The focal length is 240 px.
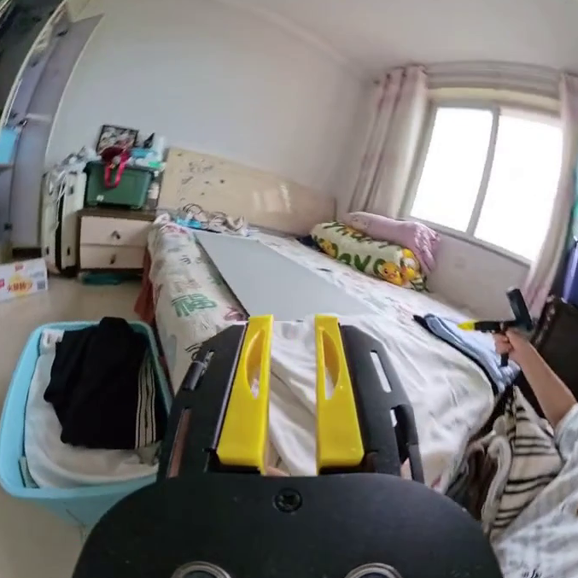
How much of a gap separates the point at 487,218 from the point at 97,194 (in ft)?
16.65

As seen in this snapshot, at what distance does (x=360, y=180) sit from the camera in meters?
3.96

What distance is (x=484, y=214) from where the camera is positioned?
2.70m

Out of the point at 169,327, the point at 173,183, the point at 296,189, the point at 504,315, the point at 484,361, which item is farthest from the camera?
the point at 296,189

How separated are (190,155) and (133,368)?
3.21 metres

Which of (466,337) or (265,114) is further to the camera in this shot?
(265,114)

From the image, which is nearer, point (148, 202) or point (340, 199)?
point (148, 202)

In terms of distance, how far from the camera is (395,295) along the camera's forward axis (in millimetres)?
2029

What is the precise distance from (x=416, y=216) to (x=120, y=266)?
4377 mm

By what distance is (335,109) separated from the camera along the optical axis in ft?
12.53

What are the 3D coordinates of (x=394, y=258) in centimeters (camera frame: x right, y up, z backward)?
(119.7, 36.5, -258.3)

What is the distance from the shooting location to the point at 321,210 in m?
4.46

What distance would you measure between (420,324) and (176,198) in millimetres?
3296

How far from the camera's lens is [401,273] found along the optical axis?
266.7 centimetres

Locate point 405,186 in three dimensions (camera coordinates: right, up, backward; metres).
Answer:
(1.955, 1.763, -3.591)

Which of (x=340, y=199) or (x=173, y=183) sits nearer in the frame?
(x=173, y=183)

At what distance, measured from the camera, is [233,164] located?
3.37 meters

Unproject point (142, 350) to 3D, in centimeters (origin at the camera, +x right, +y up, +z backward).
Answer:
(-66.0, -26.3, -93.3)

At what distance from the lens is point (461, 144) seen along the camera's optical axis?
114.25 inches

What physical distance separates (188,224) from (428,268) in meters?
3.14

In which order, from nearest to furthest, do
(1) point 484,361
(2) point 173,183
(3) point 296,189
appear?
(1) point 484,361 < (2) point 173,183 < (3) point 296,189

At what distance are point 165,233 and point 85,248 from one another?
1.08m

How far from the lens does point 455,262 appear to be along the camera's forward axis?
284.1 cm
